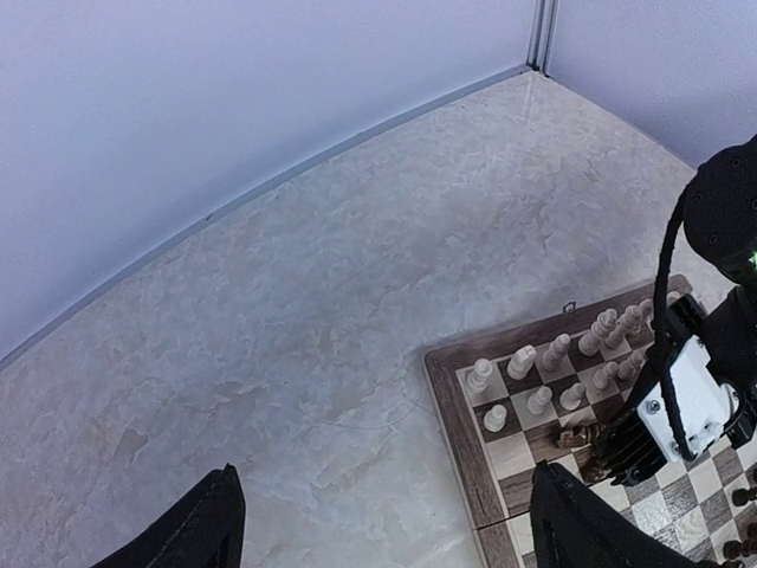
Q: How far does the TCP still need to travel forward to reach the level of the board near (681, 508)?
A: ~2.7 inches
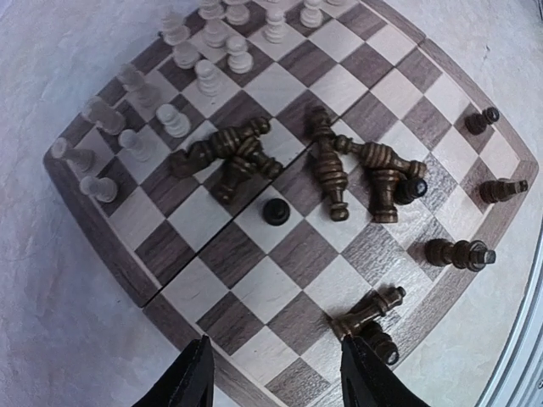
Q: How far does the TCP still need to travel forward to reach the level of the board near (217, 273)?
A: ~3.0 inches
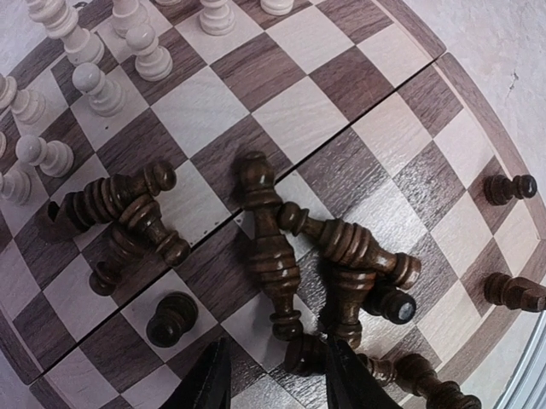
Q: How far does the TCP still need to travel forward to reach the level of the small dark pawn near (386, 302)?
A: ~0.4 inches
